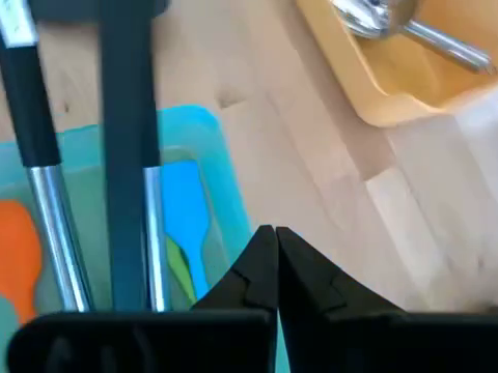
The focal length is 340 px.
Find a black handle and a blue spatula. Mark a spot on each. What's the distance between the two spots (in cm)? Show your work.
Black handle: at (24, 86), depth ≈ 16.6 cm
Blue spatula: at (183, 195), depth ≈ 25.8 cm
Gap in the image plane ≈ 8.4 cm
Depth gap = 25.8 - 16.6 = 9.2 cm
Total distance = sqrt(gap in the image plane^2 + depth gap^2) = sqrt(8.4^2 + 9.2^2) = 12.5 cm
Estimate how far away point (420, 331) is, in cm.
3.5
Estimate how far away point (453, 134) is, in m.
0.35
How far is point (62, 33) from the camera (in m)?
0.26
